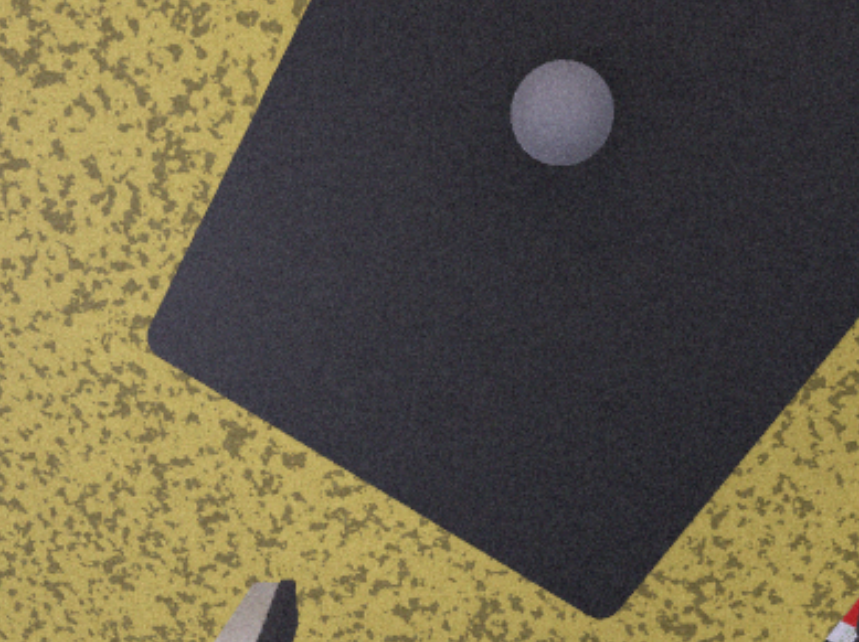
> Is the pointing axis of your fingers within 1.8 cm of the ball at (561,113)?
no
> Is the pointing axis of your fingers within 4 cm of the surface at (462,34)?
no
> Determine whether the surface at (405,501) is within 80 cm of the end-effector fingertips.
yes
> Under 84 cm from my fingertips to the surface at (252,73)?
yes
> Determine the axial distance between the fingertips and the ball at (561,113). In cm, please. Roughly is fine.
26 cm
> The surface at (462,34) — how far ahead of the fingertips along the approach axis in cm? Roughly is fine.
31 cm
